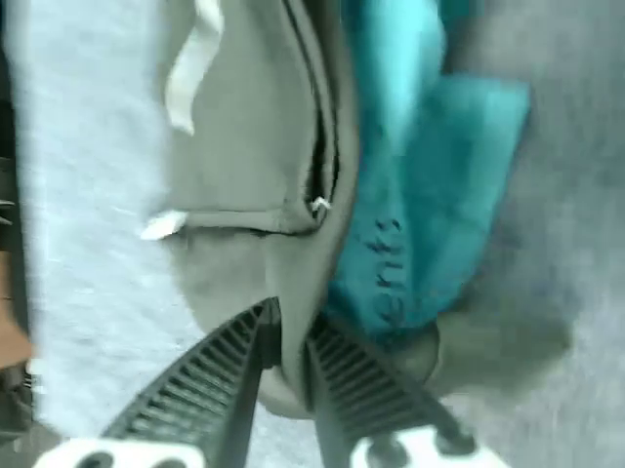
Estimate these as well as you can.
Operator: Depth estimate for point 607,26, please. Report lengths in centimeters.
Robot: 16.2 cm
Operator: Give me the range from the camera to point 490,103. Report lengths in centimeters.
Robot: 16.2 cm
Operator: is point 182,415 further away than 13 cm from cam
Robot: no
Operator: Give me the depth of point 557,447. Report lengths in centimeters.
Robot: 19.3 cm
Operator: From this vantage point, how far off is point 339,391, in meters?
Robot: 0.084 m
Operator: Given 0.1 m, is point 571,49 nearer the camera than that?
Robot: no
